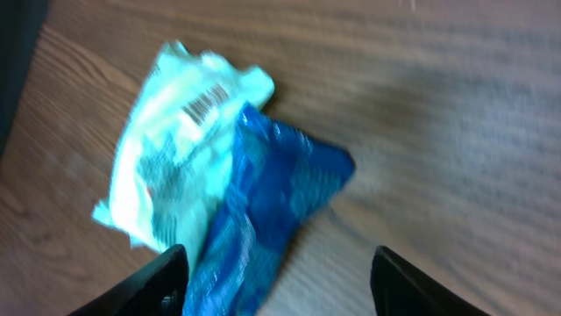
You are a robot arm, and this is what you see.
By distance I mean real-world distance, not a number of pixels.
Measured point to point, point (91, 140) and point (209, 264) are 15.6 cm apart.
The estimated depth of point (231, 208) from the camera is 13.6 cm.
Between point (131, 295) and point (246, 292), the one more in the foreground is point (131, 295).
